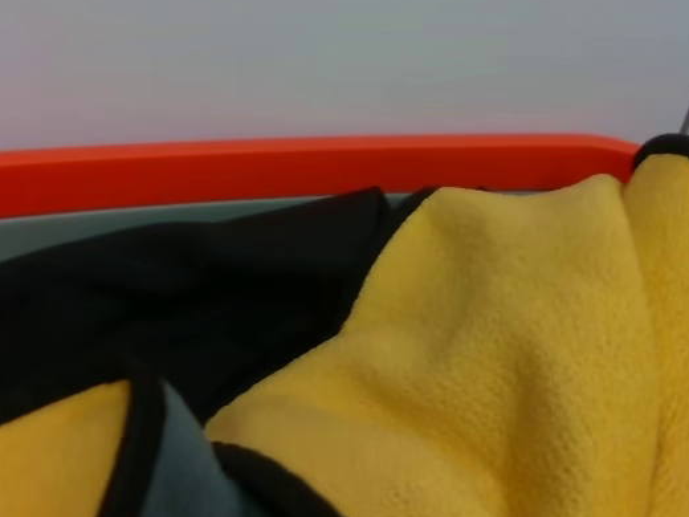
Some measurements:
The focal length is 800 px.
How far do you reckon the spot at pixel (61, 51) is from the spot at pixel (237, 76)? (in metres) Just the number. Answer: 0.067
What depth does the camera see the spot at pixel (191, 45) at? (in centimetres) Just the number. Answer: 31.2
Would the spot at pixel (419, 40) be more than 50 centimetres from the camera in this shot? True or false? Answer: false
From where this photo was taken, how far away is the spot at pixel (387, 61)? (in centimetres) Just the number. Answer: 33.6
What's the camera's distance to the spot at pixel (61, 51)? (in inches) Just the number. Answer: 12.0
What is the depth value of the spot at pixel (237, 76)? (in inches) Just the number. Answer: 12.7
